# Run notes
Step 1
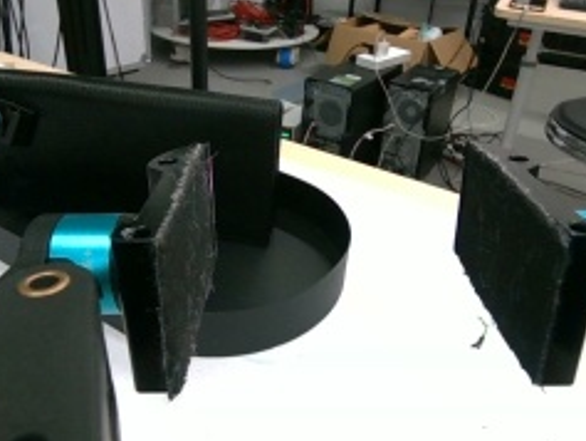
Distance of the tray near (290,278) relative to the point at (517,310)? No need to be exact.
~0.2 meters.
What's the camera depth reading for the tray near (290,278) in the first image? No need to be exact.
~0.3 meters.
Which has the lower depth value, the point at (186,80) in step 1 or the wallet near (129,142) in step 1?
The wallet near (129,142) in step 1.
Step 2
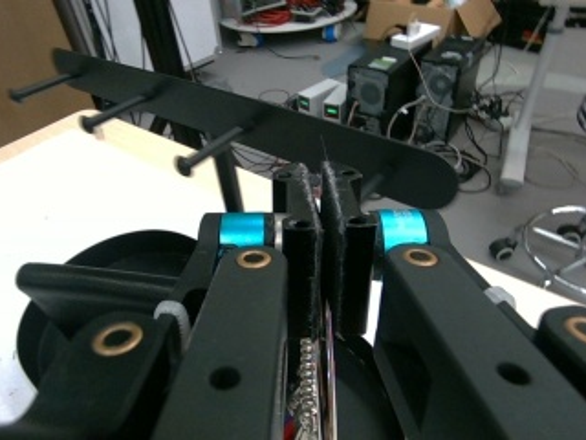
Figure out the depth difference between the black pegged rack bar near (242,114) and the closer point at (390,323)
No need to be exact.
~0.1 meters.
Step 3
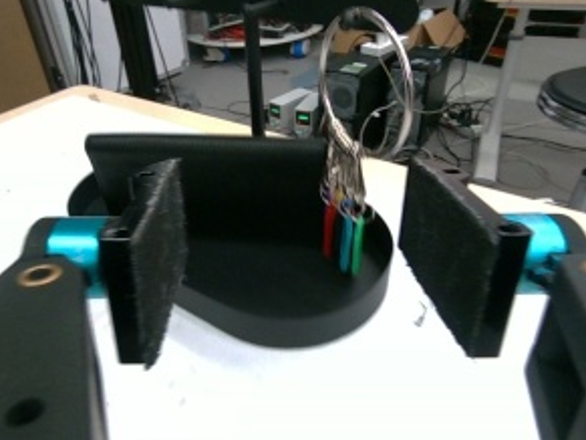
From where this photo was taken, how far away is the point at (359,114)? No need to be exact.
~1.6 meters.
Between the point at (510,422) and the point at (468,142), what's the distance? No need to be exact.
~1.8 meters.
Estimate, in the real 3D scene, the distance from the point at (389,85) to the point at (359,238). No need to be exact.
~1.5 meters.
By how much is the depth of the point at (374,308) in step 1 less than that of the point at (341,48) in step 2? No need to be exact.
2.2 meters.
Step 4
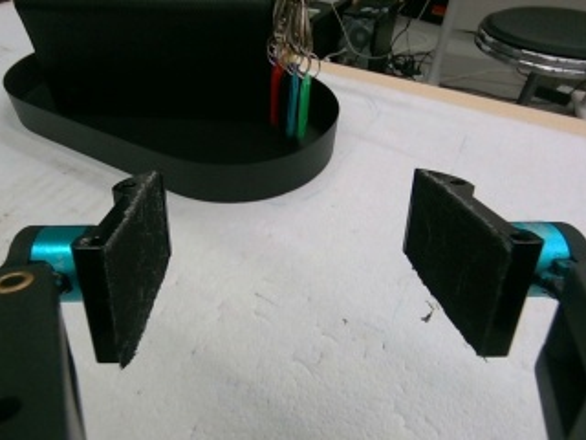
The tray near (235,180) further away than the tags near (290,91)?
No.
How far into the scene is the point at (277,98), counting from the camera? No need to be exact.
~0.3 meters.
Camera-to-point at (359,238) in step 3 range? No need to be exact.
~0.3 meters.
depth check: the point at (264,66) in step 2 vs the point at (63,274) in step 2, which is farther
The point at (264,66) in step 2.
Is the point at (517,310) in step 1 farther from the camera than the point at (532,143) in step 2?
No.
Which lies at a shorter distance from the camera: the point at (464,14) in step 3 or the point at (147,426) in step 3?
The point at (147,426) in step 3.
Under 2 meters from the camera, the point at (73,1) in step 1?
Yes.
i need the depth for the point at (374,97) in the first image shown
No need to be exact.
~1.7 meters.
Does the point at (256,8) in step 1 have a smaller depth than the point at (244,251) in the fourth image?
No.
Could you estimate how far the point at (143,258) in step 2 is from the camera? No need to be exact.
~0.4 meters.
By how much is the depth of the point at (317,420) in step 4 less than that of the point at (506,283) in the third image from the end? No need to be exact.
0.2 meters.
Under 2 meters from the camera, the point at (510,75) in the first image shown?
No.
